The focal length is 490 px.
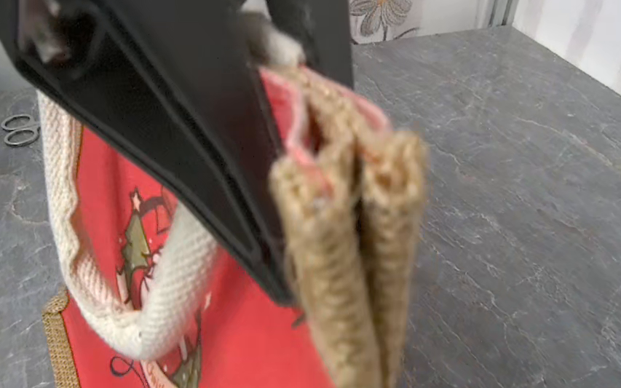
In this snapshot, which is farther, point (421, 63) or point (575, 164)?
point (421, 63)

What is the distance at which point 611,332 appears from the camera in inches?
13.00

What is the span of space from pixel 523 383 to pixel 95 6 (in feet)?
1.014

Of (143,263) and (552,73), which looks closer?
(143,263)

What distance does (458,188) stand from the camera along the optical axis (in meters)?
0.444

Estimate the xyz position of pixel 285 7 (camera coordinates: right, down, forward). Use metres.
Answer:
(-0.005, -0.033, 0.094)

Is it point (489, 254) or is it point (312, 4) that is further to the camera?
point (489, 254)

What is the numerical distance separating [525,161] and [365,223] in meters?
0.454

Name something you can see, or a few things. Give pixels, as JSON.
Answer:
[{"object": "cream handle", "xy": [146, 325]}]

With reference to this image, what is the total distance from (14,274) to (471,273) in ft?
1.094

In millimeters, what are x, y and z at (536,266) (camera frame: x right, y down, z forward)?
(175, 52, 374)

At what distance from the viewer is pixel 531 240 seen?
1.294ft

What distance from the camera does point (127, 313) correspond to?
0.151 meters

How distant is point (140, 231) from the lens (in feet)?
0.514

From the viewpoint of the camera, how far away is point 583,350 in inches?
12.56

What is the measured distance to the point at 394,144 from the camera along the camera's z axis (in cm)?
7.6

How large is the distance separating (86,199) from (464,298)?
272 millimetres

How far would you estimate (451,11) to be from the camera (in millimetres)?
742
